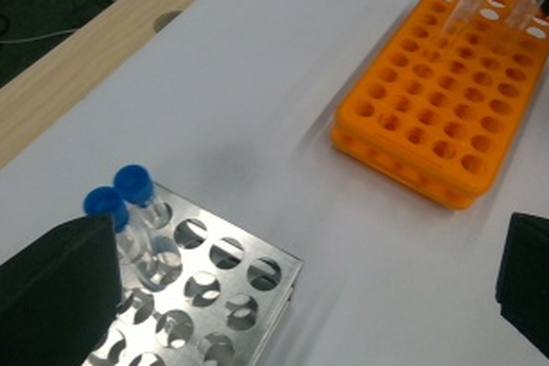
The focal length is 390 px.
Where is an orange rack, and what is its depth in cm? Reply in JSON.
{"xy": [433, 110], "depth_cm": 30.3}
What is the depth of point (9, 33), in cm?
136.0
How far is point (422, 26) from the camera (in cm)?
35.2
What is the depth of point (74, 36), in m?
0.429
